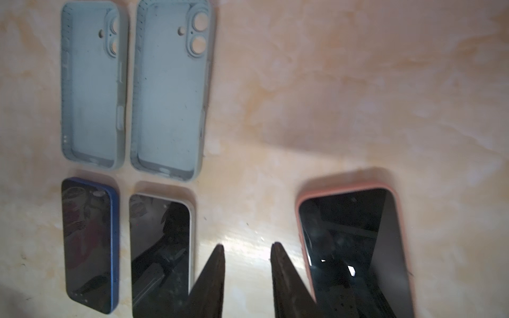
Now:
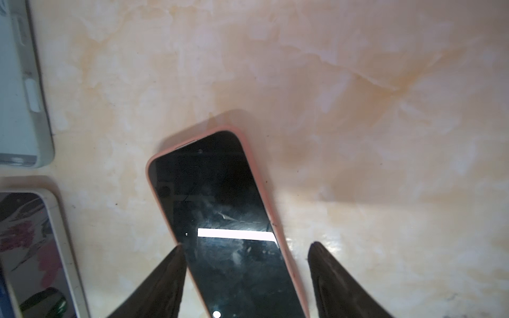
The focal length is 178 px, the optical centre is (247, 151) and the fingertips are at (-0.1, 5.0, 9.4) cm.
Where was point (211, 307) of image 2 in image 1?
out of view
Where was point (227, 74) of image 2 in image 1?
[384, 138]
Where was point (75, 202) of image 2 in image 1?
[207, 214]
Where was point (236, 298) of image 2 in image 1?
out of view
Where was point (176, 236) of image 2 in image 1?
[312, 260]
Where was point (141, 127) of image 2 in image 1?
[289, 165]
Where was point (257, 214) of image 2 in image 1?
[395, 260]
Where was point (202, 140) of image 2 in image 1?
[360, 191]
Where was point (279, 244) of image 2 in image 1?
[410, 291]
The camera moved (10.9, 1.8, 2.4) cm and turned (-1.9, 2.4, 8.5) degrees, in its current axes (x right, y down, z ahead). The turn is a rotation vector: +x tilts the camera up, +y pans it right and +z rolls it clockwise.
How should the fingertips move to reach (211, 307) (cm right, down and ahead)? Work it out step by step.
Same point in image 1: out of view, so can't triangulate
Depth: about 13.8 cm
Right of the camera: about -2.8 cm
Down from the camera: about 11.4 cm
Offset = (right, down, depth) - fingertips = (-2.8, 11.4, 13.8) - (-0.1, 5.0, 9.4) = (-2.7, 6.4, 4.4) cm
Would the fingertips close on that exact spot? no
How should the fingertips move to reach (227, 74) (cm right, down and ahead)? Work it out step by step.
Same point in image 1: (384, 138)
Lens distortion: small
Without the rotation = (384, 138) rotated by (1.9, -2.4, -8.5) degrees = (369, 113)
Shift in x = 369 - 227 = 142 px
Pixels from centre = 369 - 247 = 122 px
Depth = (focal length * move right - pixels from centre * move ahead) / shift = (178 * 10.9 - 122 * 2.4) / 142 = (1940.2 - 292.8) / 142 = 1647.4 / 142 = 11.6 cm
Right of the camera: about -1.3 cm
Down from the camera: about -4.7 cm
Offset = (right, down, depth) - fingertips = (-1.3, -4.7, 11.6) - (-0.1, 5.0, 9.4) = (-1.2, -9.7, 2.2) cm
Would the fingertips close on that exact spot? no
